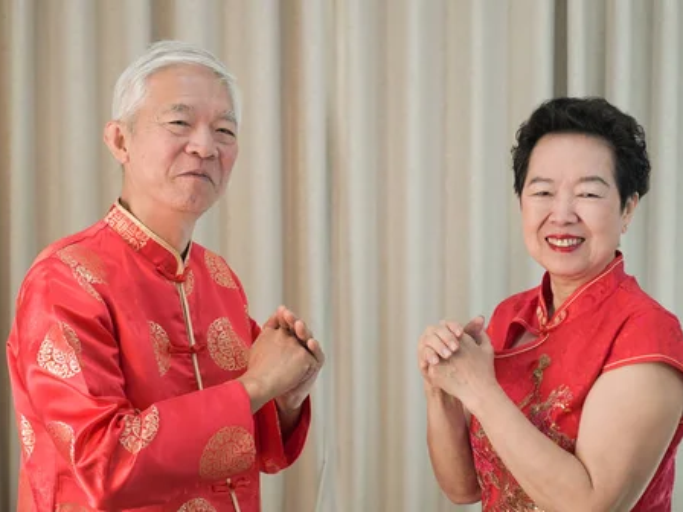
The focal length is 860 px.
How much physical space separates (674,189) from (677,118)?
9.8 inches

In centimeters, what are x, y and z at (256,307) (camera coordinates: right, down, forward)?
(-28, 17, 288)

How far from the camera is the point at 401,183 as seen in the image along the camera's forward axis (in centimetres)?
298

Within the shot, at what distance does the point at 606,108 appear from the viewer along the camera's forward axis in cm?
162

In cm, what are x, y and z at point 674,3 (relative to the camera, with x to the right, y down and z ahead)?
(113, -86, 290)

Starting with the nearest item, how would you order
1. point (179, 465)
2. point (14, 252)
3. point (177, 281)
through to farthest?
point (179, 465)
point (177, 281)
point (14, 252)

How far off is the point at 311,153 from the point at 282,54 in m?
0.36

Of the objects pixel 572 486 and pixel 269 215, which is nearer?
pixel 572 486

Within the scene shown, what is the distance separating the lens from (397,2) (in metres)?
2.97

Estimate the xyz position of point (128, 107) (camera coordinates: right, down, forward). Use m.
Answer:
(-0.40, -0.28, 1.61)

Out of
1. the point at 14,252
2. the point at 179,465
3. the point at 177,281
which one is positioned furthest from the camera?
the point at 14,252

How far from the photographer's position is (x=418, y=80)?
293 centimetres

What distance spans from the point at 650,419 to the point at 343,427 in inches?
64.7

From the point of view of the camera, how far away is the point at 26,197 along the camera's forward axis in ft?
8.94

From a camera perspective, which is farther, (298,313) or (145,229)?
(298,313)

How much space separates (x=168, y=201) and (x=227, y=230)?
4.37 feet

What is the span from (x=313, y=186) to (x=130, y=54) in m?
0.73

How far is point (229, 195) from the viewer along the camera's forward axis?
291 centimetres

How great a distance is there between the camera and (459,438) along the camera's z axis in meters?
1.76

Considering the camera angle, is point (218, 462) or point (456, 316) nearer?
point (218, 462)

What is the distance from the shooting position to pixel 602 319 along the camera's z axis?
1.57 metres

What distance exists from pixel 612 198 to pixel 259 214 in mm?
1495

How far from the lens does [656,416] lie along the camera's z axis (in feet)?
4.74
